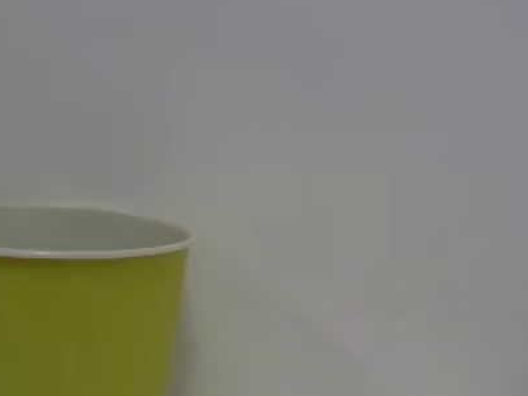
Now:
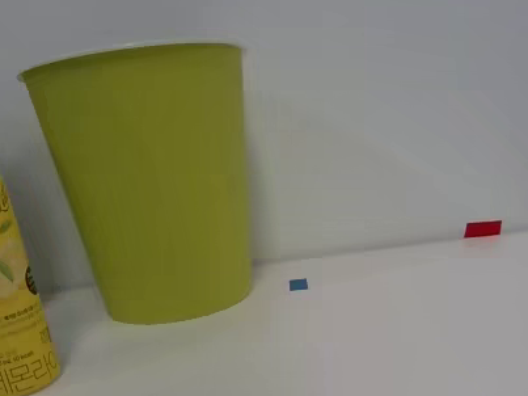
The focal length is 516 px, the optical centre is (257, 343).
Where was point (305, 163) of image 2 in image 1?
[248, 341]
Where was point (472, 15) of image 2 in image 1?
[459, 235]
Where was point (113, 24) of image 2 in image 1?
[50, 145]
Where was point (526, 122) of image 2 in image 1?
[491, 349]
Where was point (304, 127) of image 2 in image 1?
[255, 305]
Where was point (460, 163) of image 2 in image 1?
[416, 374]
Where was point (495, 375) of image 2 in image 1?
out of view
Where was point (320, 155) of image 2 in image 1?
[266, 337]
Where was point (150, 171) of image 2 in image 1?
[37, 388]
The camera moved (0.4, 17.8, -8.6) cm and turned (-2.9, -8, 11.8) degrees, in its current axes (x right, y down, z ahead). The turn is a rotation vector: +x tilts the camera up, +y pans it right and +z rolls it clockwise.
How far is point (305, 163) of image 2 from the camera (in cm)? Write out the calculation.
Same point in image 1: (248, 341)
Lens distortion: small
With the camera's turn undone = (248, 341) rotated by (2.9, 8, -11.8) degrees = (317, 309)
Parallax in y = 309 − 163 = 146 px
Pixels from centre = 309 − 343 = -34 px
Depth = (focal length × move down − pixels from centre × move ahead) / parallax = (516 × 17.8 − (-34) × (-8.6)) / 146 = (9184.8 − 292.4) / 146 = 8892.4 / 146 = 60.9 cm
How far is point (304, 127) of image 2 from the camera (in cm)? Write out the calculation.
Same point in image 1: (255, 305)
Lens distortion: small
With the camera's turn undone = (255, 305) rotated by (2.9, 8, -11.8) degrees = (317, 272)
Parallax in y = 272 − 127 = 145 px
Pixels from centre = 272 − 343 = -71 px
Depth = (focal length × move down − pixels from centre × move ahead) / parallax = (516 × 17.8 − (-71) × (-8.6)) / 145 = (9184.8 − 610.6) / 145 = 8574.2 / 145 = 59.1 cm
